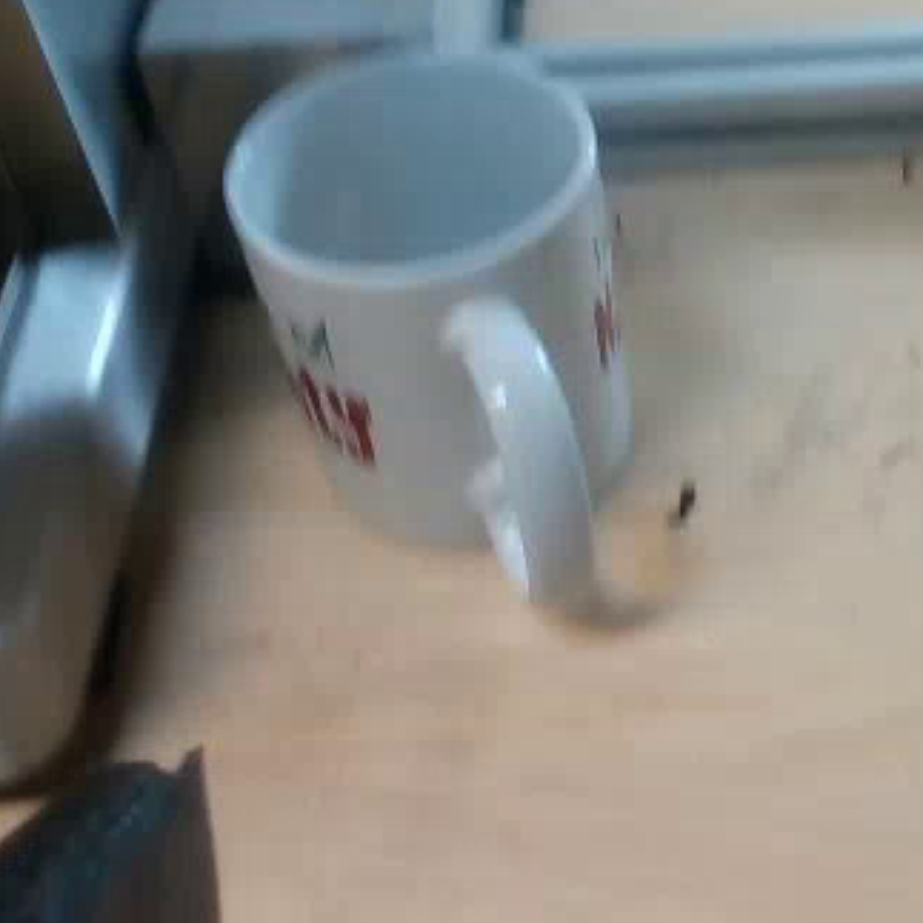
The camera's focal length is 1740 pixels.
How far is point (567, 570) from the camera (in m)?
0.376
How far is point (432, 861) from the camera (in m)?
0.367
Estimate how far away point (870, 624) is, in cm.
40.1
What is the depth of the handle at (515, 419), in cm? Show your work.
Actual span ≈ 7.0 cm
Endpoints: (495, 298), (548, 605)
Span in the image = √((548 - 495)² + (605 - 298)²) = 312 px
Distance from the camera = focal length · actual span / span in the image = 1740 · 7.0 / 312 = 39.0 cm
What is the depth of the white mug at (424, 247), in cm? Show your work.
Actual span ≈ 11.5 cm
Endpoints: (391, 59), (477, 540)
Span in the image = √((477 - 391)² + (540 - 59)²) = 489 px
Distance from the camera = focal length · actual span / span in the image = 1740 · 11.5 / 489 = 40.9 cm
